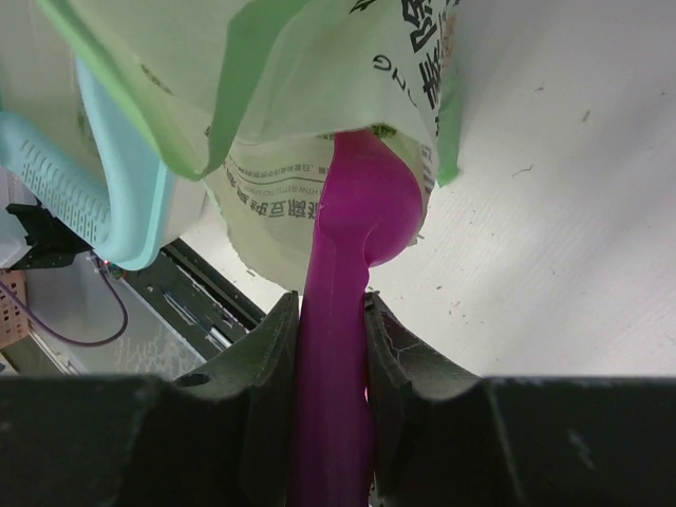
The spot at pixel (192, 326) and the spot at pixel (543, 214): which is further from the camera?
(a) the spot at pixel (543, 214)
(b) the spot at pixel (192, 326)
(b) the spot at pixel (192, 326)
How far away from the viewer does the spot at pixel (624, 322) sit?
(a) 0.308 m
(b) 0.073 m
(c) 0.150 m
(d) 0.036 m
(a) 0.308 m
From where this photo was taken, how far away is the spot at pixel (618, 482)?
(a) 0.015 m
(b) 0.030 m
(b) 0.030 m
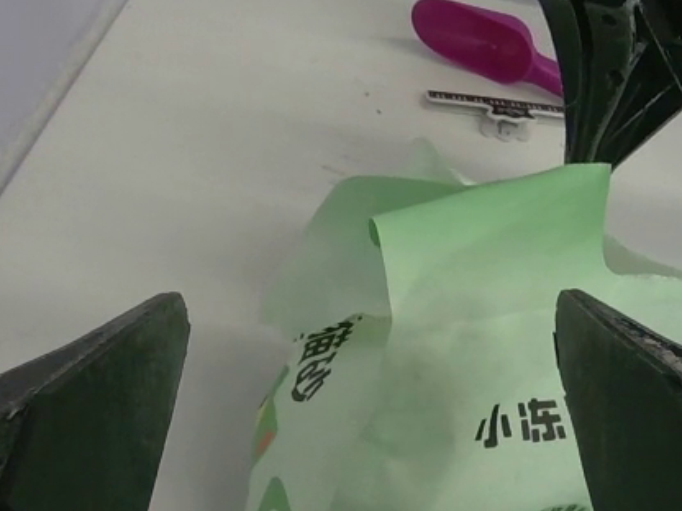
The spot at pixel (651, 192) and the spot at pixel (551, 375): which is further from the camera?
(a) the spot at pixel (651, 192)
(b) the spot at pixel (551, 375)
(a) the spot at pixel (651, 192)
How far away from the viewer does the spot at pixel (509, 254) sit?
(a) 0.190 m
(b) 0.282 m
(a) 0.190 m
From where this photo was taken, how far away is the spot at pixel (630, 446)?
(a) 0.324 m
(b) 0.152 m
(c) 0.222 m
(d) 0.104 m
(d) 0.104 m
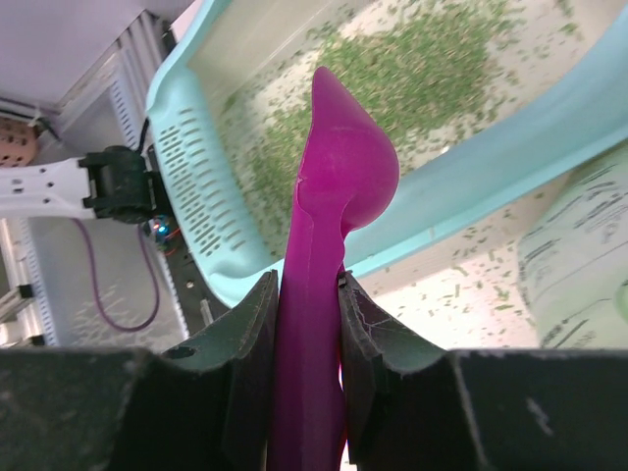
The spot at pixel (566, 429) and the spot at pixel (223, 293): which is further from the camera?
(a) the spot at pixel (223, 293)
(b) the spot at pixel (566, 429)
(a) the spot at pixel (223, 293)
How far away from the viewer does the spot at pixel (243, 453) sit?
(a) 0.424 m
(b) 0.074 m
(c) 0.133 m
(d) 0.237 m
(b) 0.074 m
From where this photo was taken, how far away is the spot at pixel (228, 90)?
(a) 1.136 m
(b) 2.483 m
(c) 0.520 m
(c) 0.520 m
